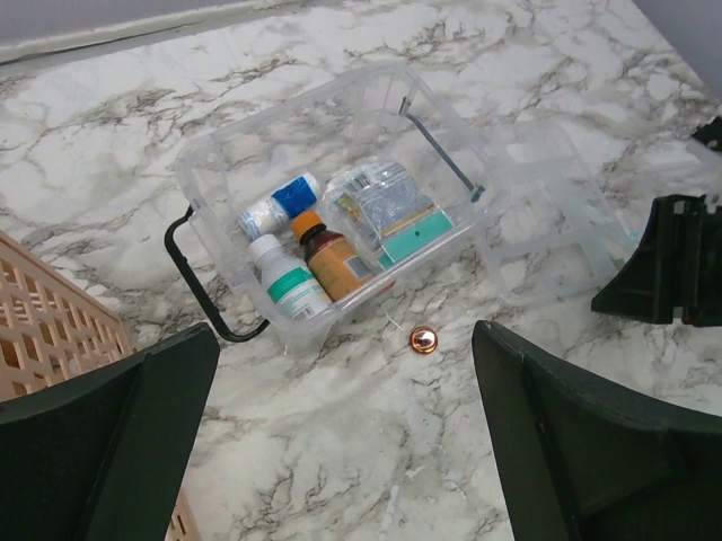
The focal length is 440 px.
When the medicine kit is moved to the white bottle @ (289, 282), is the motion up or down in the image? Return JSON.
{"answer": "down"}
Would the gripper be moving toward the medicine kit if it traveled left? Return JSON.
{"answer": false}
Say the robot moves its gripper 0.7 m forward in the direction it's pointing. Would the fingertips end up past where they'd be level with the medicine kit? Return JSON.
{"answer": true}
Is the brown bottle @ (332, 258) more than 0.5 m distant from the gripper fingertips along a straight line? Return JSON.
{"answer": false}
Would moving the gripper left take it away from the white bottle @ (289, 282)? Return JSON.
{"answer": false}
